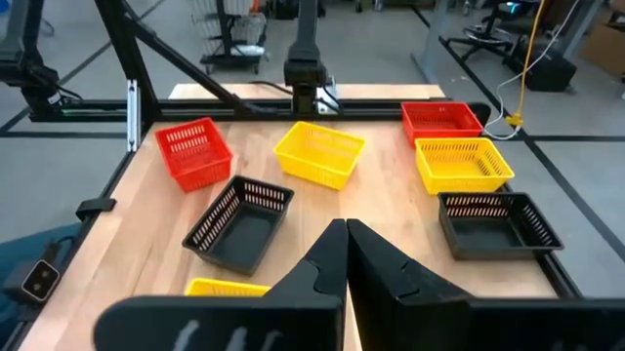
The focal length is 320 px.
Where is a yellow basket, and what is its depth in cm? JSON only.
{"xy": [317, 151], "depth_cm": 66.5}
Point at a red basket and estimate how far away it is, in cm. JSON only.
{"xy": [196, 152], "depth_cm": 65.5}
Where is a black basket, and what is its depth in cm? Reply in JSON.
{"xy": [229, 238], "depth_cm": 50.4}
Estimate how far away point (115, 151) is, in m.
1.921
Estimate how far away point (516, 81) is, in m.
2.712
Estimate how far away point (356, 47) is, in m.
3.197
